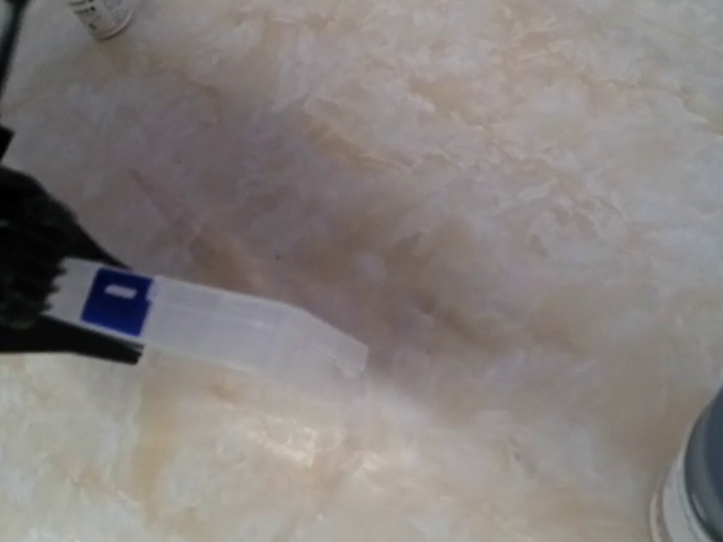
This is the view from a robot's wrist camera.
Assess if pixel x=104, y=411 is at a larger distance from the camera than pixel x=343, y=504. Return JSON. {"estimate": true}
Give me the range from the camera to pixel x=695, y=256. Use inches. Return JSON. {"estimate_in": 11.2}
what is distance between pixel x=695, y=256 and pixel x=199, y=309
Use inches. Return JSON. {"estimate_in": 7.8}
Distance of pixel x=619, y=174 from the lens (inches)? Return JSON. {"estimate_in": 12.2}
